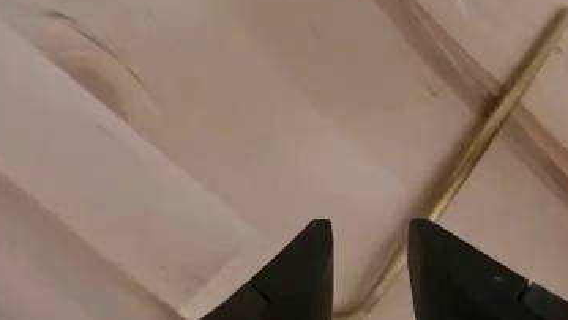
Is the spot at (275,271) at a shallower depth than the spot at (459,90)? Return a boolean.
True
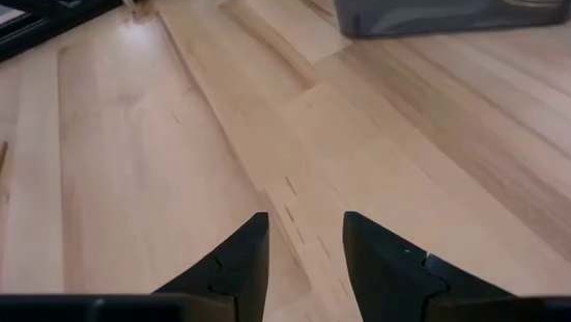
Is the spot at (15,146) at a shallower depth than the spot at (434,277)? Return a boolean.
False
